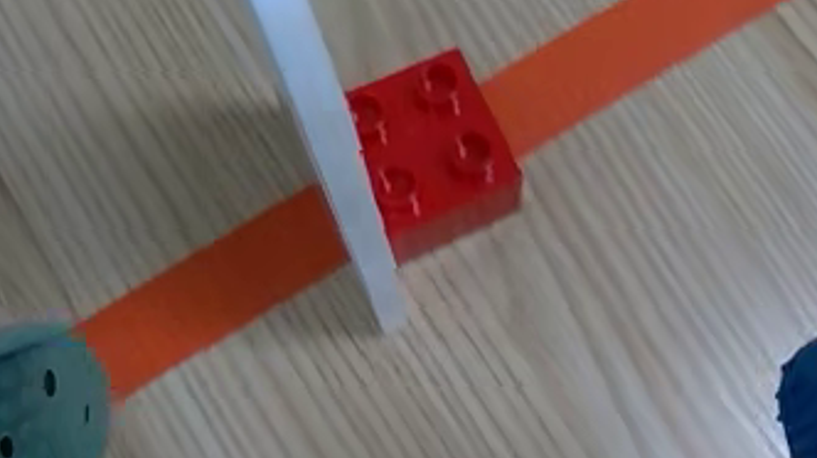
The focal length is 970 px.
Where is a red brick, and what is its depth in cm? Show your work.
Position in the image: (431, 151)
Endpoints: (399, 72), (465, 231)
Size in pixels = √((465 − 399)² + (231 − 72)²) = 172 px
Real size ≈ 3.4 cm
Distance from the camera = focal length × real size / size in pixels = 970 × 3.4 / 172 = 19.2 cm
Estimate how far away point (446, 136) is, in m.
0.192
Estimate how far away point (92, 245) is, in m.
0.209
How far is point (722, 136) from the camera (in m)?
0.213
